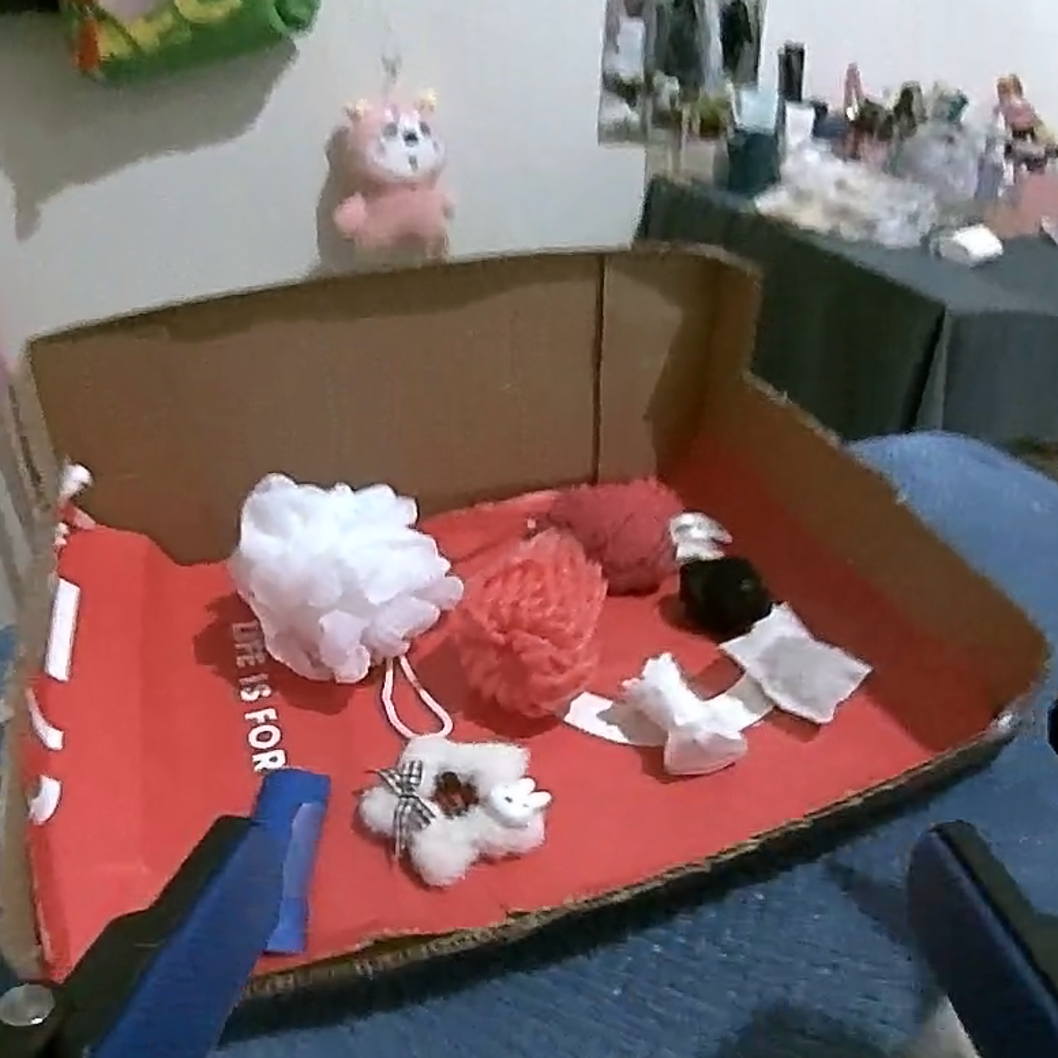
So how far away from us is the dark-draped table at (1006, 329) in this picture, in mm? 837mm
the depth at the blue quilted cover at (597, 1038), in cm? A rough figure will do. 23cm
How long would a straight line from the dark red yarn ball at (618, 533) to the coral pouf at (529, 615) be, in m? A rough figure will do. 0.10m
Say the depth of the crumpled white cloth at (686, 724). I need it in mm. 311mm
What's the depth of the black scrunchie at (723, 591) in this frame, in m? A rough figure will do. 0.37m
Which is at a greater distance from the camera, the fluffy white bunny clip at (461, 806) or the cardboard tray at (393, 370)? the cardboard tray
